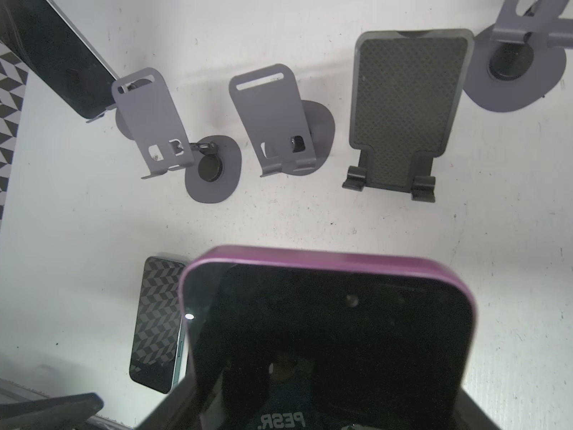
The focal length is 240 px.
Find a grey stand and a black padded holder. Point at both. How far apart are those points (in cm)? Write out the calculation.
Grey stand: at (289, 124), depth ≈ 21.1 cm
Black padded holder: at (411, 66), depth ≈ 14.8 cm
Offset in the image plane ≈ 8.1 cm
Depth offset = 21.1 - 14.8 = 6.3 cm
Straight-line distance = √(offset in the image plane² + depth offset²) = √(8.1² + 6.3²) = 10.3 cm
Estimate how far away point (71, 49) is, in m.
0.26
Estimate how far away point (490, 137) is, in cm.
22.1
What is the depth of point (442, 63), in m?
0.14
